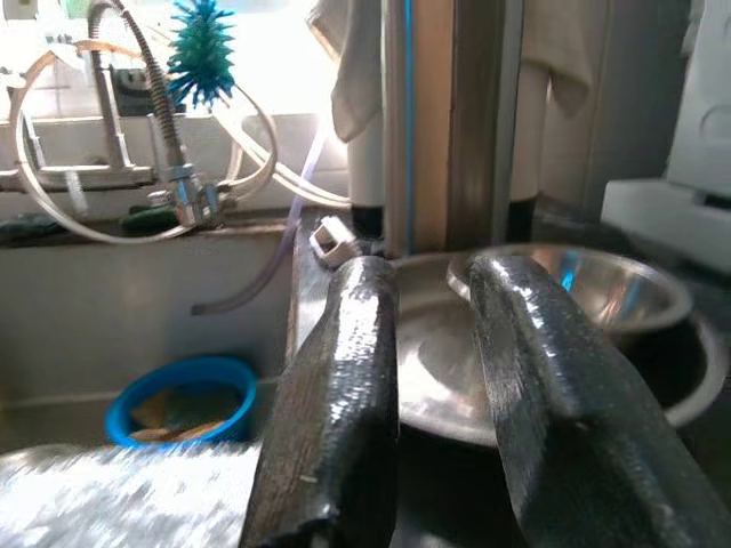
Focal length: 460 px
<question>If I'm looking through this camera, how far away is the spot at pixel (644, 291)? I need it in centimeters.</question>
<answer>The z-distance from the camera to the spot at pixel (644, 291) is 23.8 cm.</answer>
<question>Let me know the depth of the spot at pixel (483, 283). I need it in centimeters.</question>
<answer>By my estimate, the spot at pixel (483, 283) is 8.9 cm from the camera.</answer>
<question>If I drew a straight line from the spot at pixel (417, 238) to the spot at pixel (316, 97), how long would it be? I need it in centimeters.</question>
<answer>Measured point to point, the spot at pixel (417, 238) and the spot at pixel (316, 97) are 27.2 cm apart.</answer>
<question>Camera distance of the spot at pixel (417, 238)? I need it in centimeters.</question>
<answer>The z-distance from the camera to the spot at pixel (417, 238) is 38.0 cm.</answer>
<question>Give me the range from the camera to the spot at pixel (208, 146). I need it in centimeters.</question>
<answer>The camera sees the spot at pixel (208, 146) at a depth of 55.9 cm.</answer>
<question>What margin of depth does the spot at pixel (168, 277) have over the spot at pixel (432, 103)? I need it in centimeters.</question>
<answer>The front-to-back separation from the spot at pixel (432, 103) back to the spot at pixel (168, 277) is 21.4 cm.</answer>
